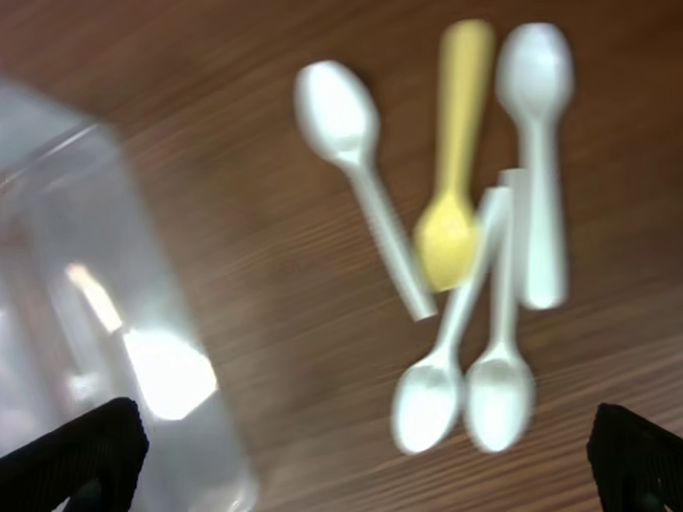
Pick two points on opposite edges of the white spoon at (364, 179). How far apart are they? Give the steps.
Actual size ≈ 16.8 cm
Edge pixels: (314, 64), (426, 317)
Apparent size = √((426 − 314)² + (317 − 64)²) = 277 px
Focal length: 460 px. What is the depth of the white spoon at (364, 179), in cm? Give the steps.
Depth = focal length × actual size ÷ apparent size = 460 × 16.8 ÷ 277 = 27.9 cm
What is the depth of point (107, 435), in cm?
8.2
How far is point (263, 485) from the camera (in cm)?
30.5
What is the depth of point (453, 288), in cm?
28.1
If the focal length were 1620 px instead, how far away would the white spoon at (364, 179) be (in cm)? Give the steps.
Depth = focal length × actual size ÷ apparent size = 1620 × 16.8 ÷ 277 = 98.3 cm
